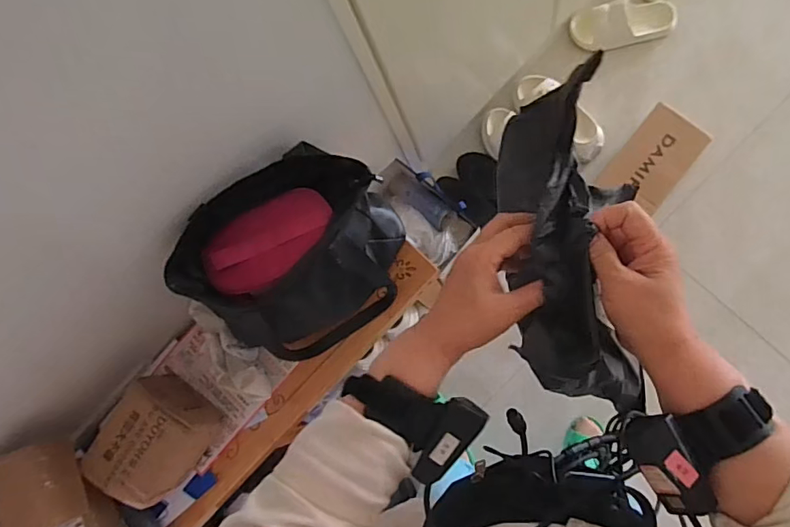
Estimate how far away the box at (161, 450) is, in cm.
88.7
